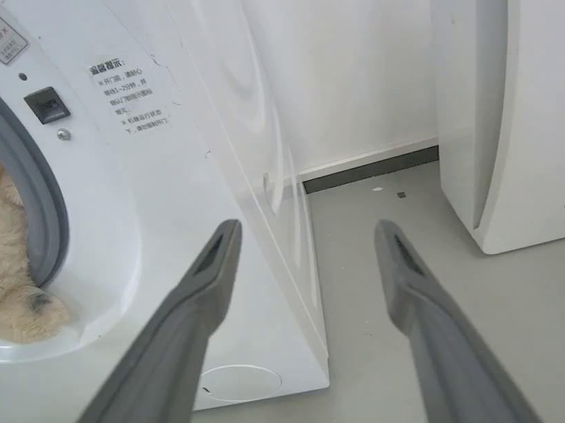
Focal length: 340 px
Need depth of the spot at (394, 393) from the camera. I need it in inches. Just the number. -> 18.3
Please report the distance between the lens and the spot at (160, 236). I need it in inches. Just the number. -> 11.4
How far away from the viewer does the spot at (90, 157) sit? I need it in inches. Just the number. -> 10.4
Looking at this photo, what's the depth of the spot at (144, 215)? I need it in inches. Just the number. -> 10.8
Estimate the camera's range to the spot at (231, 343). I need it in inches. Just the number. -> 15.5
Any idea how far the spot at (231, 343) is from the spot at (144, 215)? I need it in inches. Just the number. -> 7.8
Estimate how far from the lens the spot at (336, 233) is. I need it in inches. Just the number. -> 29.5
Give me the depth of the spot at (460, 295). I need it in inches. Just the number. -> 21.3
